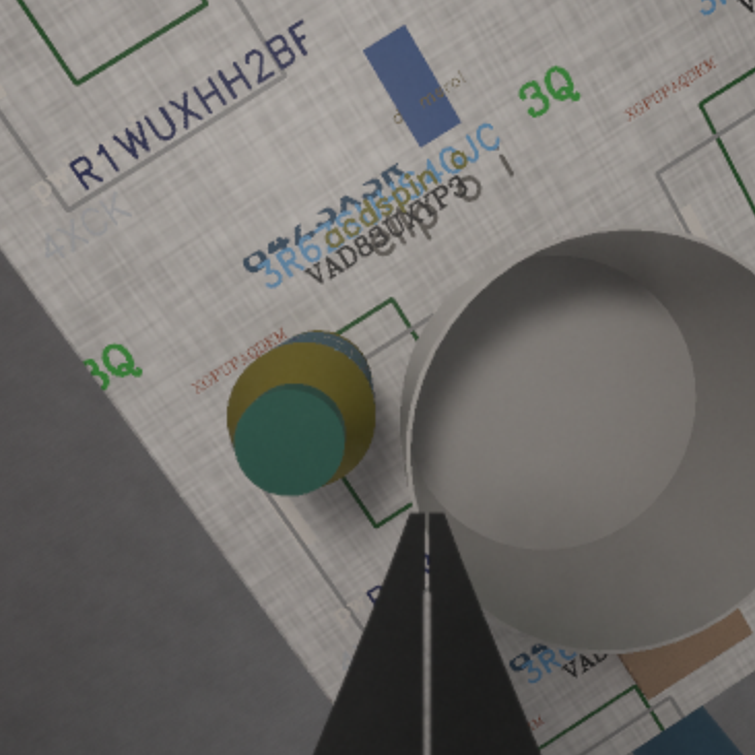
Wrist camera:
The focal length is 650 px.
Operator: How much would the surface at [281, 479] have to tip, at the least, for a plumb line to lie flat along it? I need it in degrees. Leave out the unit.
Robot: 90
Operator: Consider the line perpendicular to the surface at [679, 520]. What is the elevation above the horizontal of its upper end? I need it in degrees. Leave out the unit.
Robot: 4
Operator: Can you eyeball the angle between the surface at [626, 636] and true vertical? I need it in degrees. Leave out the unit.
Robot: 0
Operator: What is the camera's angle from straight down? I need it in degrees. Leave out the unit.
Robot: 7
